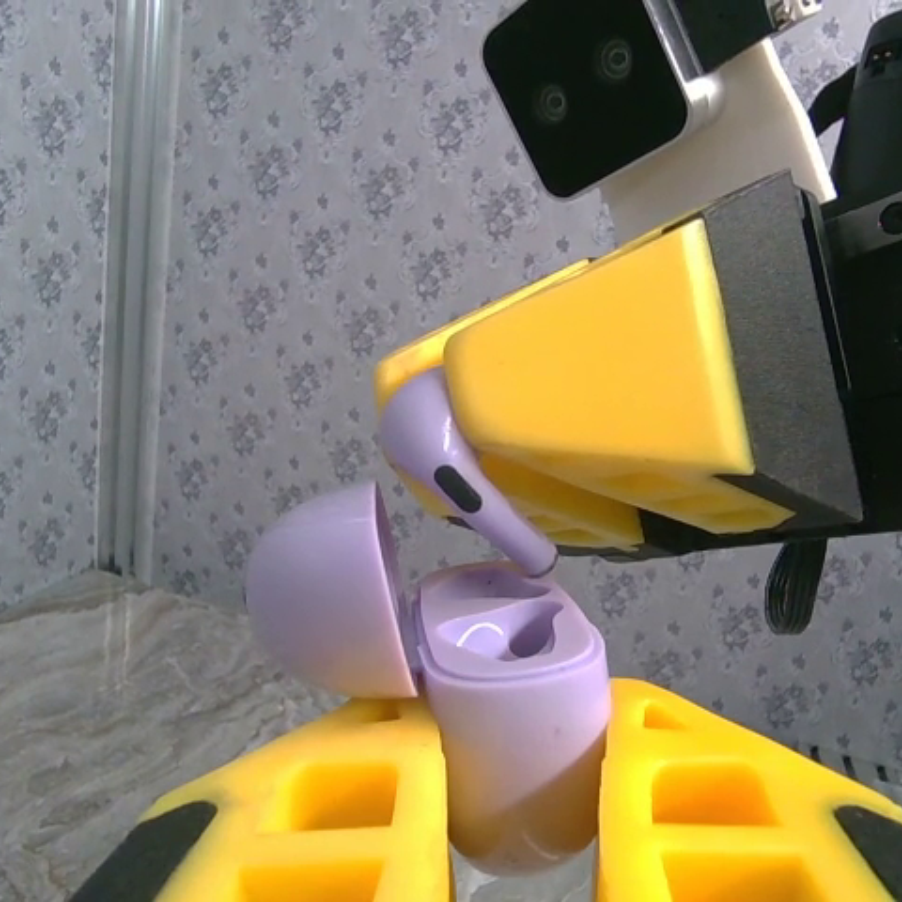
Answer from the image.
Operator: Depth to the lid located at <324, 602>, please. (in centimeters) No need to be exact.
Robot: From the lens, the lid located at <324, 602> is about 8 cm away.
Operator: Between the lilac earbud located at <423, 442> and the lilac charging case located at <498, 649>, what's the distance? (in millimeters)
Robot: A straight line from the lilac earbud located at <423, 442> to the lilac charging case located at <498, 649> would be 28 mm long.
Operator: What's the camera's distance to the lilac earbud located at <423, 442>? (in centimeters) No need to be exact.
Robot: From the viewpoint of this photo, the lilac earbud located at <423, 442> is 10 cm away.
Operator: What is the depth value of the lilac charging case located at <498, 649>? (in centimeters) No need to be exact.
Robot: The camera is separated from the lilac charging case located at <498, 649> by 9 cm.
